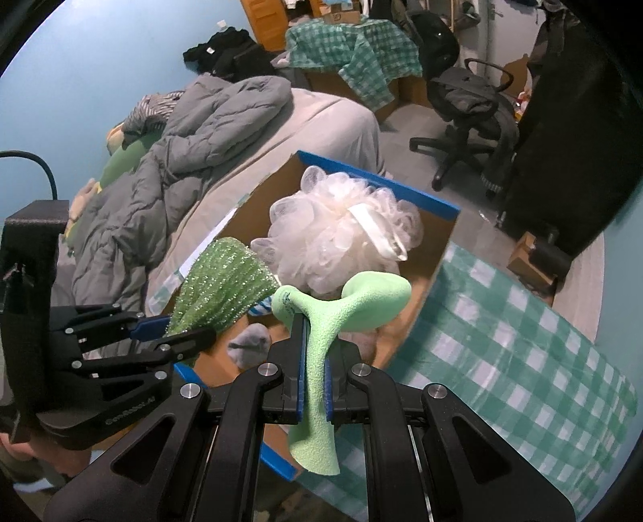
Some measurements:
depth at the spot at [389, 139] (cm) = 145.3
the spot at [421, 143] ↔ the spot at [441, 349] distance (cm) = 139.8
farther target (the spot at [441, 349], the spot at [483, 179]) = spot at [483, 179]
the spot at [128, 416] z-depth (cm) = 7.5
Euclidean the spot at [389, 139]–the spot at [128, 416] (cm) = 174.0
the spot at [332, 163] depth from viewpoint (cm) = 29.5
lens-to-spot at [421, 143] distance (cm) = 127.9
